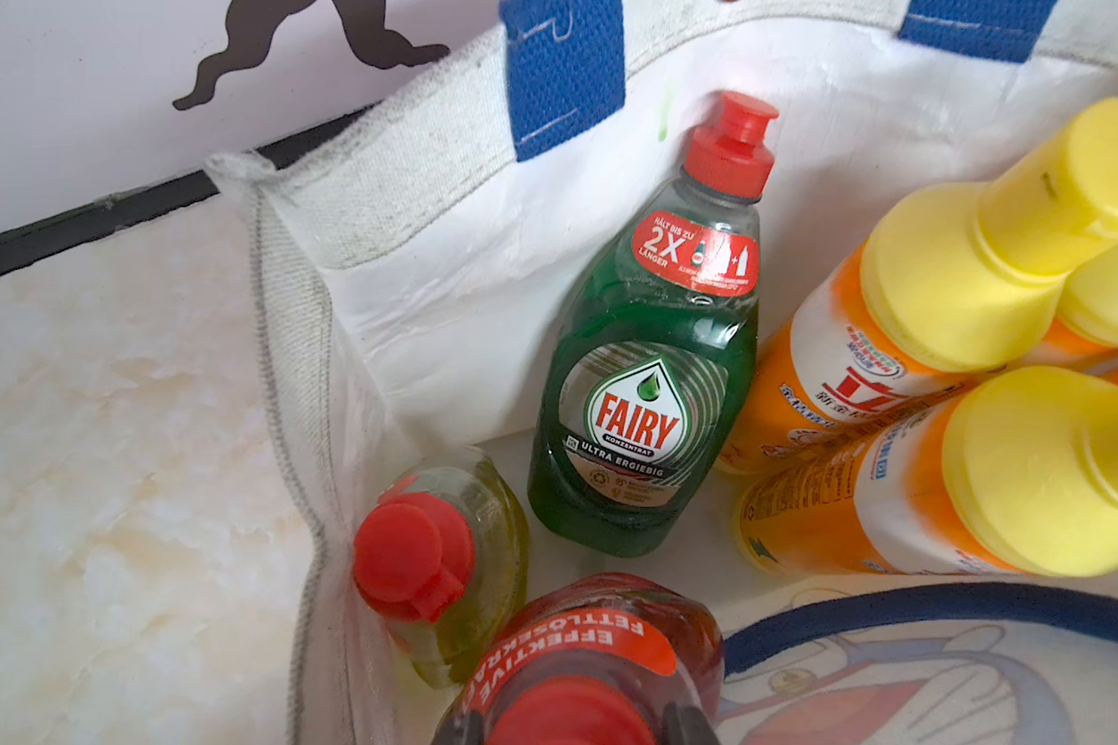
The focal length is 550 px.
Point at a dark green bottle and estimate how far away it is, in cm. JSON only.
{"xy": [656, 352], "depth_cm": 21.4}
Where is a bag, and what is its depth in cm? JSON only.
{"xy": [428, 233], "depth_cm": 13.7}
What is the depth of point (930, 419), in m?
0.17
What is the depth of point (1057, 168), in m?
0.12
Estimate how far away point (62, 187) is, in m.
0.35
